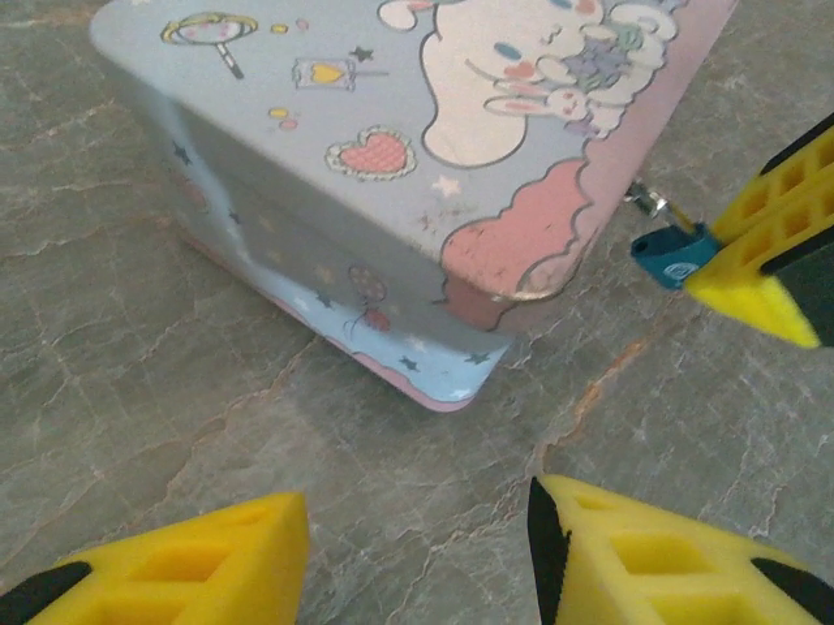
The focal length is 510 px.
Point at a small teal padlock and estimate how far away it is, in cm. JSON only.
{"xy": [673, 253], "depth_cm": 16.5}
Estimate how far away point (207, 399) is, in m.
0.164
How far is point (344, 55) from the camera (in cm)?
11.4
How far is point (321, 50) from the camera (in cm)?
11.4
